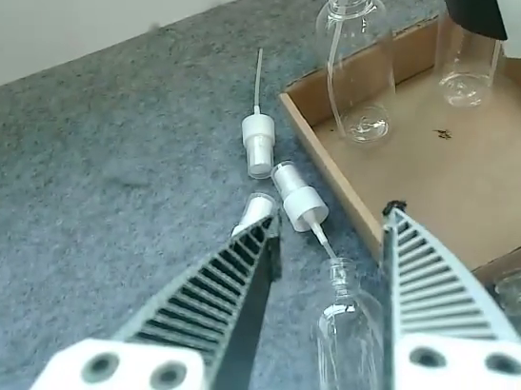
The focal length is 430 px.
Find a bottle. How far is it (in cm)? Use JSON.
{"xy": [353, 24], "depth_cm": 22.3}
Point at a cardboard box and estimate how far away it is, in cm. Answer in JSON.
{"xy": [504, 190], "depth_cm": 24.4}
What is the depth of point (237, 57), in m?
0.374
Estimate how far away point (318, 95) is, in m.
0.287
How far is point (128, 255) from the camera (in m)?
0.275
